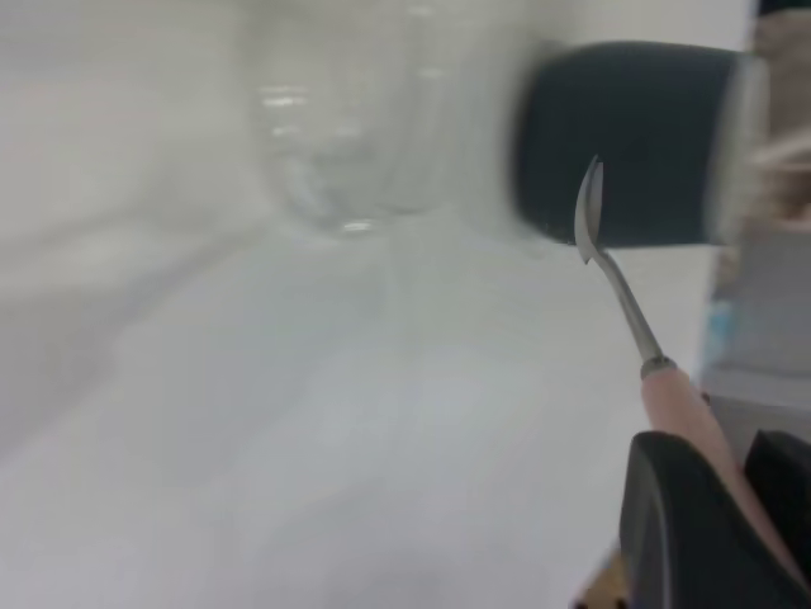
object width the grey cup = 85 mm
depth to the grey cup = 314 mm
